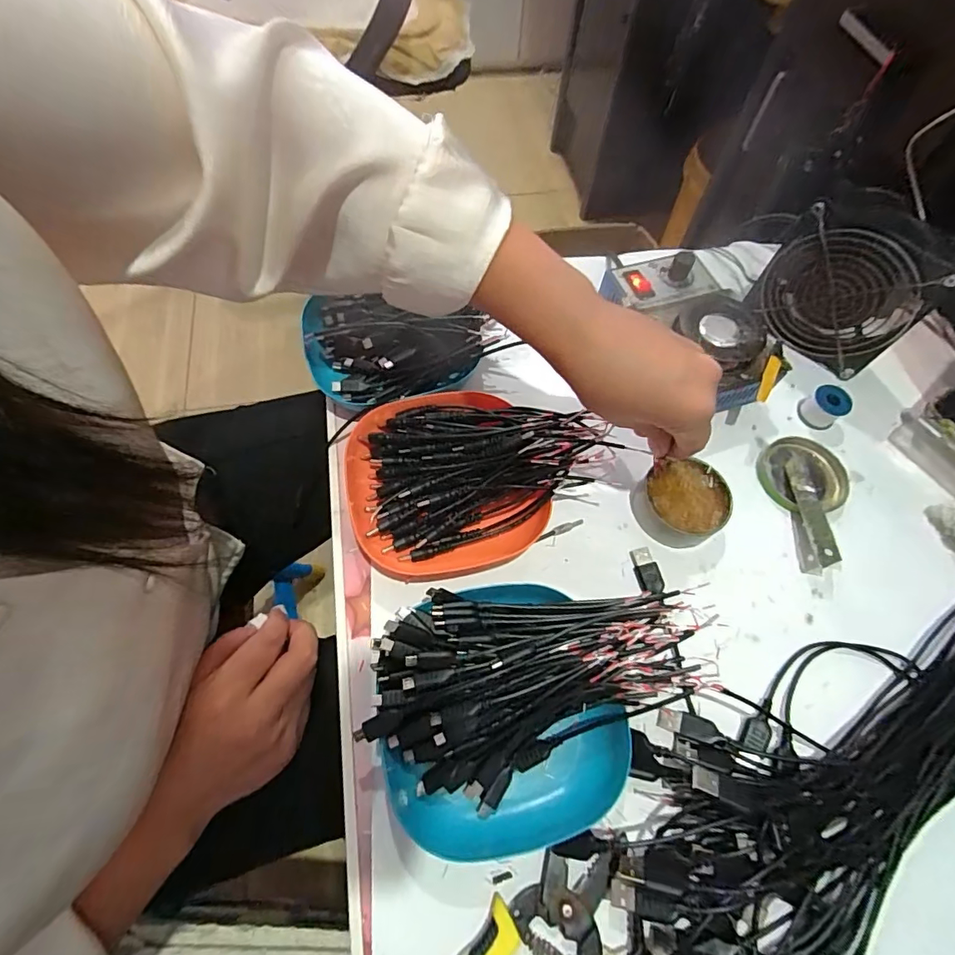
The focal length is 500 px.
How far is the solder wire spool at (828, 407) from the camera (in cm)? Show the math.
Endpoints: (802, 423), (846, 391)
Actual size ≈ 4.6 cm
Size in the image = √((846 - 802)² + (423 - 391)²) = 54 px
Depth = focal length · actual size / size in the image = 500 · 4.6 / 54 = 42.6 cm
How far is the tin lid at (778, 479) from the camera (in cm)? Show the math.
Endpoints: (756, 475), (848, 475)
Actual size ≈ 7.4 cm
Size in the image = 848 - 756 = 92 px
Depth = focal length · actual size / size in the image = 500 · 7.4 / 92 = 40.2 cm
